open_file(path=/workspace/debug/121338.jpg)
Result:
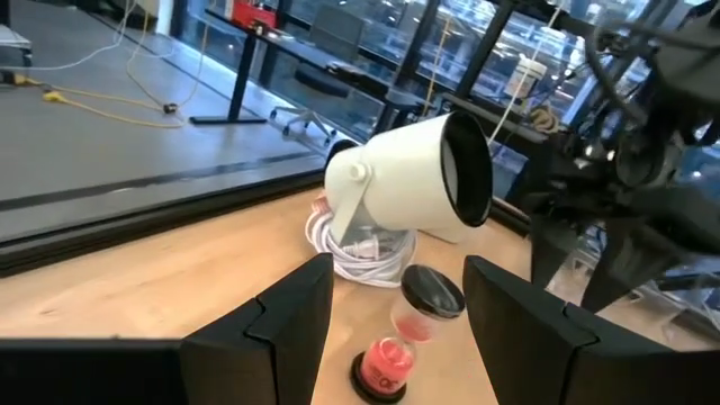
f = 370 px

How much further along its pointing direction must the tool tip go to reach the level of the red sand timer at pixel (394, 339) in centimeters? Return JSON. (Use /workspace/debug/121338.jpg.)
{"value_cm": 12.7}
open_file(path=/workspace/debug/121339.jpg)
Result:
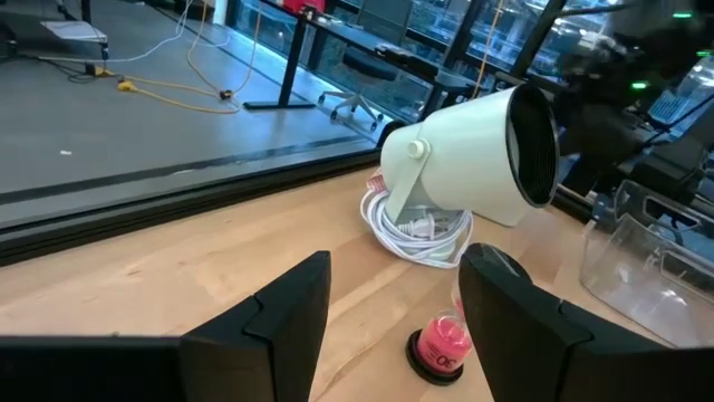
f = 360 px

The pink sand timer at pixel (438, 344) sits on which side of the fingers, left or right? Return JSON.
{"value": "right"}
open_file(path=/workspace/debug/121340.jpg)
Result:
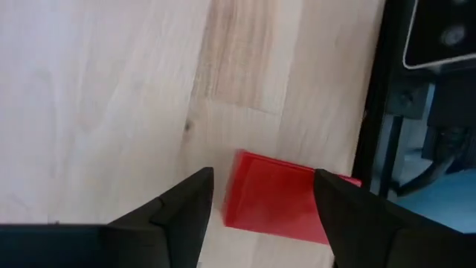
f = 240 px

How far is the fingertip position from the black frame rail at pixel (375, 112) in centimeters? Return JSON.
{"value_cm": 7.7}
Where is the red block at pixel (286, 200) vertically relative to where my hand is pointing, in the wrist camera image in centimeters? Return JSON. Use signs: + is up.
{"up_cm": -0.8}
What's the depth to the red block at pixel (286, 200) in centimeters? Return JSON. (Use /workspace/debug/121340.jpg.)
{"value_cm": 10.8}
